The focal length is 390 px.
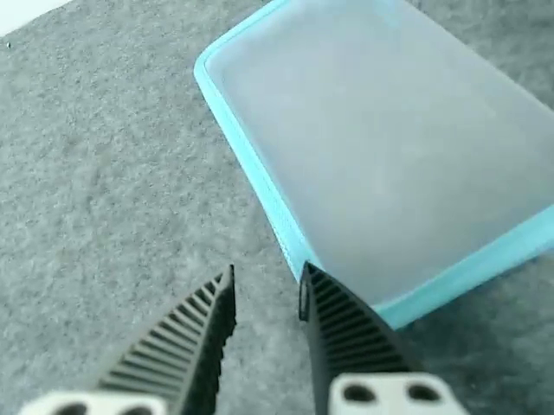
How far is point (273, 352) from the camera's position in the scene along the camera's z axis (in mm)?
182

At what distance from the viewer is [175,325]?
0.10 meters

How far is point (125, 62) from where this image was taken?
1.069 ft

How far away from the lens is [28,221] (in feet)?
0.91

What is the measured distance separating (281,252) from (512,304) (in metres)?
0.10

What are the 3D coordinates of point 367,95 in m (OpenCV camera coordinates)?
(0.050, -0.062, 0.215)

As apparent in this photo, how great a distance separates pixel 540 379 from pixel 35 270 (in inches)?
10.96

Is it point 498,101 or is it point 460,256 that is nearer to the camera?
point 460,256

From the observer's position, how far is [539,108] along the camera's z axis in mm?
187

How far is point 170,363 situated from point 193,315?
1.8 centimetres

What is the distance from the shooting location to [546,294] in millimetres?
156

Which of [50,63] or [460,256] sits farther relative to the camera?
[50,63]

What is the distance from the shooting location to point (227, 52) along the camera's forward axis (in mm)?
261

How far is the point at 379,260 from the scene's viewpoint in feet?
0.60

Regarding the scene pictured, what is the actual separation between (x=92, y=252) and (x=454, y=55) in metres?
0.24

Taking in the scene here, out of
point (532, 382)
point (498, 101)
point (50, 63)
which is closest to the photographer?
point (532, 382)

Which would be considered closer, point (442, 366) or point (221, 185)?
point (442, 366)

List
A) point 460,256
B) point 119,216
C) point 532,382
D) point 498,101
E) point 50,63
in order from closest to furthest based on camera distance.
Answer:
point 532,382
point 460,256
point 498,101
point 119,216
point 50,63

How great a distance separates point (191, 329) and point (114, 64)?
30.1 centimetres

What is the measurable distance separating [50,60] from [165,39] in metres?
0.13

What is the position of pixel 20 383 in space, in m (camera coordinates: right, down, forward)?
(-0.145, 0.099, 0.221)

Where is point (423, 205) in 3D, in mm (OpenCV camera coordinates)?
(71, -2, 188)

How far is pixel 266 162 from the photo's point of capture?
0.706 ft
